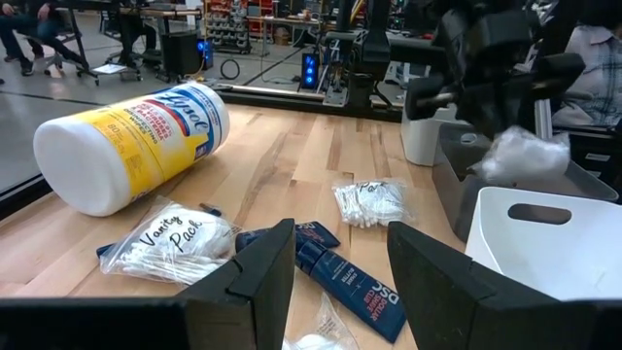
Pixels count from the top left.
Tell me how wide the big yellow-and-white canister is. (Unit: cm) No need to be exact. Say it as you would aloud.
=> ten centimetres
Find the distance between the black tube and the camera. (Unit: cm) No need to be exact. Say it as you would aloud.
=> twenty-seven centimetres
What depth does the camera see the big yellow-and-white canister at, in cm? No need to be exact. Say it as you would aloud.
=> thirty-one centimetres
